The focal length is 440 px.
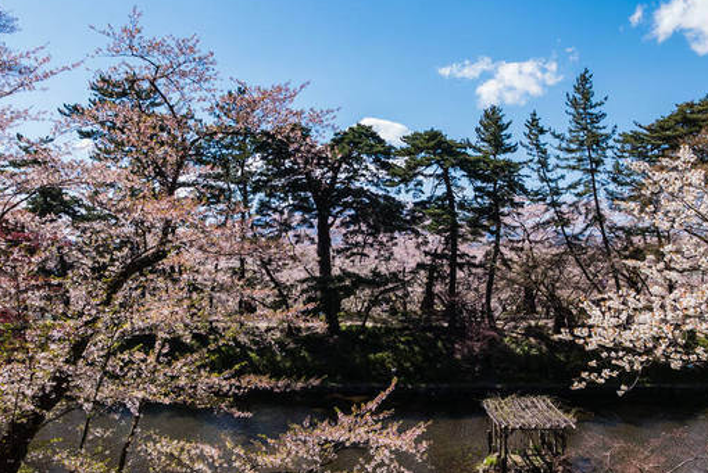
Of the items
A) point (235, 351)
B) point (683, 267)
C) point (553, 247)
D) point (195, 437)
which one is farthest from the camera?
point (553, 247)

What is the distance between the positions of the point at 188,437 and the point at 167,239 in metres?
8.71

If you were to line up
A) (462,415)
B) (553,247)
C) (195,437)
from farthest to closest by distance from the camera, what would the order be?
1. (553,247)
2. (462,415)
3. (195,437)

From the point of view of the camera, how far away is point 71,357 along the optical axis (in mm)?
5109

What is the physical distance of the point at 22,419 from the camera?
4.76m

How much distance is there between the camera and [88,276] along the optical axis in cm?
567

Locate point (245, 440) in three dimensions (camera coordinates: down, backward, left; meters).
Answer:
(5.87, -12.49, 3.12)

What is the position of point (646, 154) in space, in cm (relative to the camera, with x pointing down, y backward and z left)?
(-377, -2037, -1355)

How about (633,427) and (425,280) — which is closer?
(633,427)

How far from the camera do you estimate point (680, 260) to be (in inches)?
294

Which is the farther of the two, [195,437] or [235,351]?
[235,351]

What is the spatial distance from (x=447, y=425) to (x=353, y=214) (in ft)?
32.9

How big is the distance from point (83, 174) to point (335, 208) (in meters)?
14.3

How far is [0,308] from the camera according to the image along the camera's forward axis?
5149 millimetres

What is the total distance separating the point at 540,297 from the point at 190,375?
18.7 m

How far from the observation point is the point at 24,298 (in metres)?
5.47

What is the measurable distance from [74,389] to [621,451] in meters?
12.1

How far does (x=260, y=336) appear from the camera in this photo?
16.9 metres

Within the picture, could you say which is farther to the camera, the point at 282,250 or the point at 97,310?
the point at 282,250

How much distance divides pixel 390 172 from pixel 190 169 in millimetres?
12297

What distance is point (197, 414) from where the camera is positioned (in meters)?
14.4

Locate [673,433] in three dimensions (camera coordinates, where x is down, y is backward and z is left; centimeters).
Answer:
(585, -1276, -947)

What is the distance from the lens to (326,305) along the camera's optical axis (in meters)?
19.2
